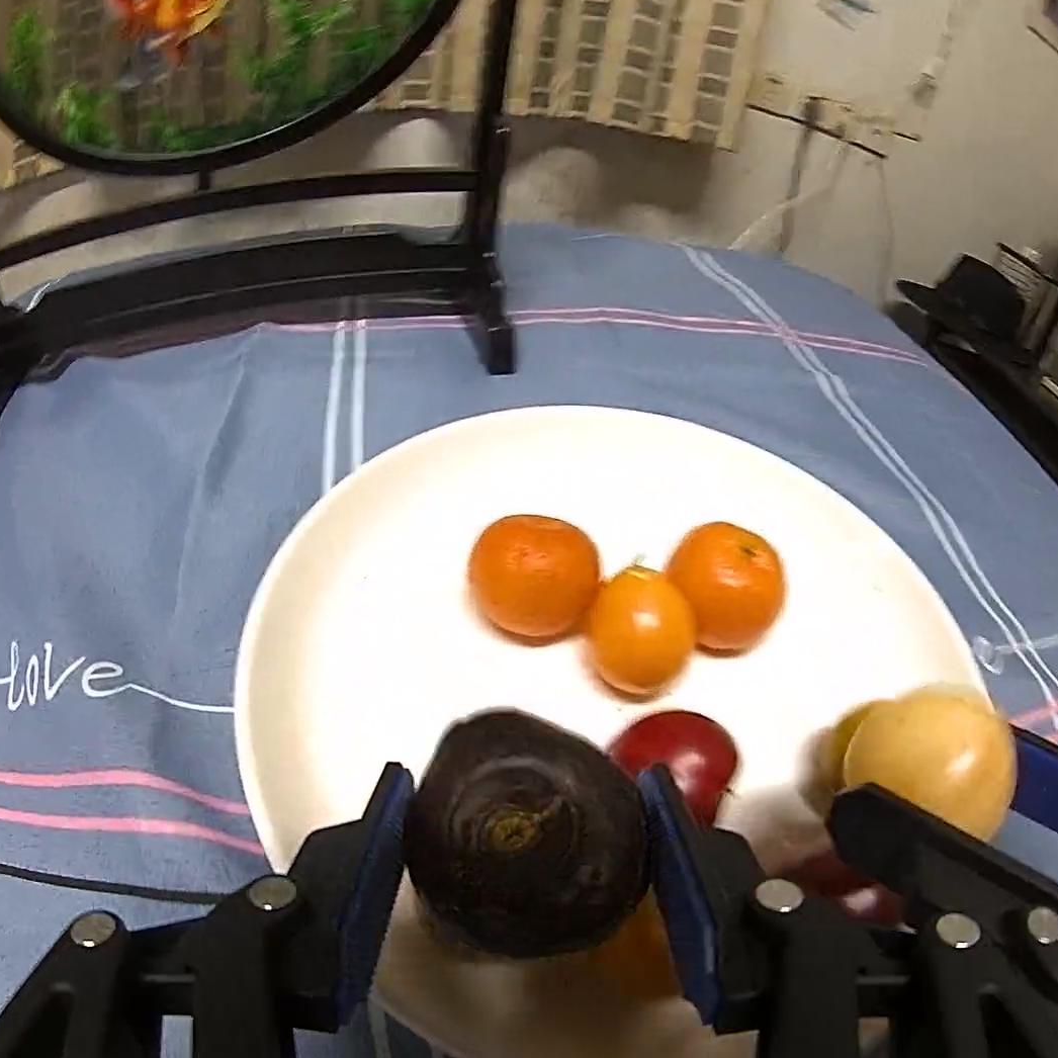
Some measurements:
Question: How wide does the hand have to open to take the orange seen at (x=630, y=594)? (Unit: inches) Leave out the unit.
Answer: 1.4

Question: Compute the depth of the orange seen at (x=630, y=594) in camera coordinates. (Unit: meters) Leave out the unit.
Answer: 0.187

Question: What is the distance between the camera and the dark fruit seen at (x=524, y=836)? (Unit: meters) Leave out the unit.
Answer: 0.098

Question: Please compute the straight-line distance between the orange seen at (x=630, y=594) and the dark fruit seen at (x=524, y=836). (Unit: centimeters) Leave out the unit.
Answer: 10.4

